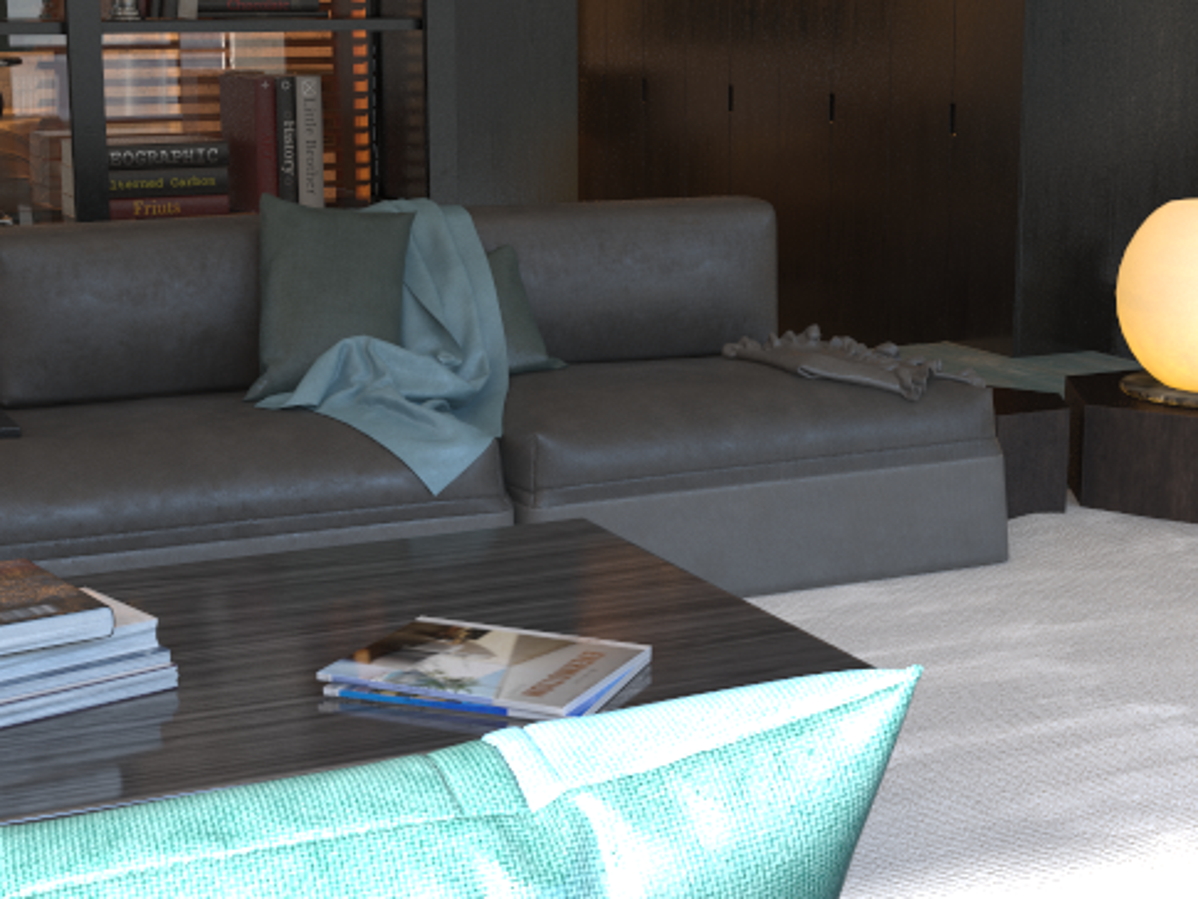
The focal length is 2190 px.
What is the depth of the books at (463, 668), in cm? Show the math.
Opposite edges: (332, 662), (618, 695)
Real size ~ 34.3 cm
Size in pixels = sqrt((618 - 332)**2 + (695 - 662)**2) = 288 px
Distance = focal length * real size / size in pixels = 2190 * 34.3 / 288 = 260.8 cm
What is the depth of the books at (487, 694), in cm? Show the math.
Opposite edges: (325, 692), (647, 673)
Real size ~ 38.4 cm
Size in pixels = sqrt((647 - 325)**2 + (692 - 673)**2) = 323 px
Distance = focal length * real size / size in pixels = 2190 * 38.4 / 323 = 260.4 cm
